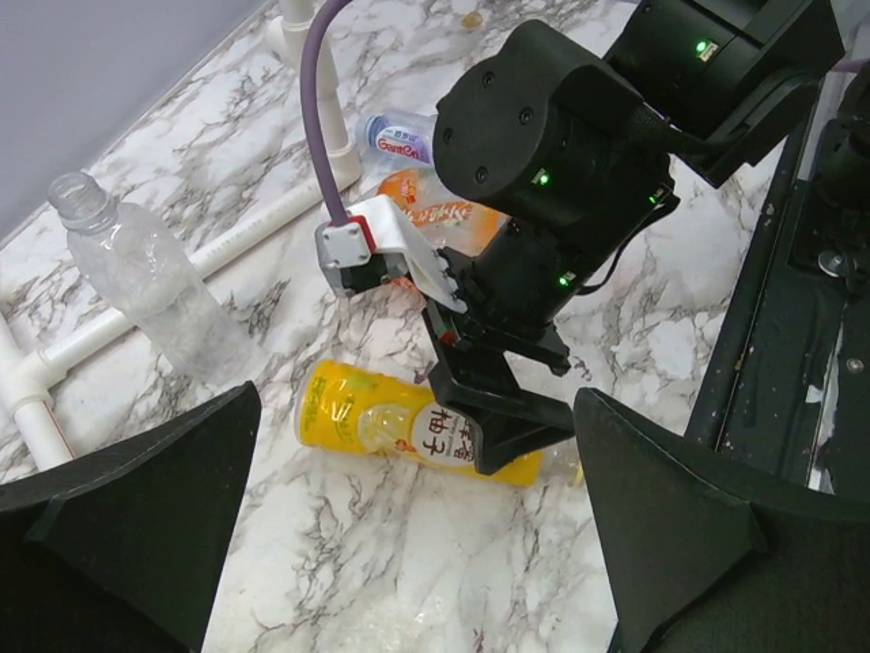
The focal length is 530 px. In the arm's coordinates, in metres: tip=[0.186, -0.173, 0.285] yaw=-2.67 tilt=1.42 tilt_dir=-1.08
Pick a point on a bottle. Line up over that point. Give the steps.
Bottle: pixel (123, 245)
Where the gripper would land: (474, 557)
Gap right in the picture ≈ -0.206 m
Gap up in the picture ≈ 0.158 m
Picture right, in the arm's axes = (cos(yaw), sin(yaw)) = (cos(-2.67), sin(-2.67)) = (-0.891, -0.454)
Picture up, in the arm's axes = (-sin(yaw), cos(yaw)) = (0.454, -0.891)
Move = gap right · picture right + gap up · picture up = -0.206 · (-0.891, -0.454) + 0.158 · (0.454, -0.891) = (0.255, -0.047) m
Target = tip + move = (0.186, -0.173) + (0.255, -0.047) = (0.441, -0.220) m
Distance to move = √(0.255² + (-0.047)²) = 0.259 m
Lined up to begin with (within 0.02 m)? 0.259 ≥ 0.02, so no
